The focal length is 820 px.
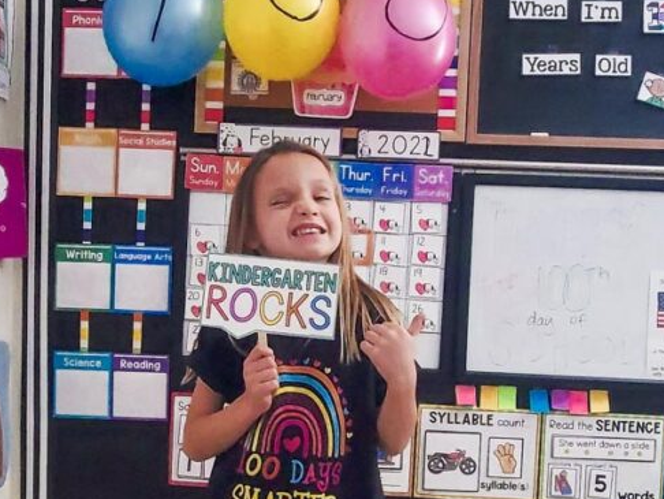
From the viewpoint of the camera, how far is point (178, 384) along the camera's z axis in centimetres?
198

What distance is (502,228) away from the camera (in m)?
1.95

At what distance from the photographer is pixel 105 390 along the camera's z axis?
199cm

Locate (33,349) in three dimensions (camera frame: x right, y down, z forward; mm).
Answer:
(-724, 245, 1991)

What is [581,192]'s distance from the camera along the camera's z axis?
1947 millimetres

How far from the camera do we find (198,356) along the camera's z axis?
129 centimetres

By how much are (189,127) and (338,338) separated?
0.93 meters

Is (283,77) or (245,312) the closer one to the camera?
(245,312)

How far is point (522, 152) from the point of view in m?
1.97

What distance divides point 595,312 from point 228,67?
3.41ft

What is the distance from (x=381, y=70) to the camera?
5.67 feet

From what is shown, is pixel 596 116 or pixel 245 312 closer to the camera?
pixel 245 312

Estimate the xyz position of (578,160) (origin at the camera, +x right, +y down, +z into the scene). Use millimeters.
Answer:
(583, -206, 1958)

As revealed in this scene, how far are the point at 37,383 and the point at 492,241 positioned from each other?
1151 millimetres

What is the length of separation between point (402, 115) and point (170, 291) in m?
0.69

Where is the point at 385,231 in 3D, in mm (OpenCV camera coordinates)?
(129, -39, 1957)

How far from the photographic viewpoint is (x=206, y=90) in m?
1.98

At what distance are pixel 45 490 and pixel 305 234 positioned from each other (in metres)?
1.16

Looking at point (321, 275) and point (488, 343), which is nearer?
point (321, 275)

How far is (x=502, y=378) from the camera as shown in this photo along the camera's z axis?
1.94 meters

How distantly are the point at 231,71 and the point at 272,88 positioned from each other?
10 cm
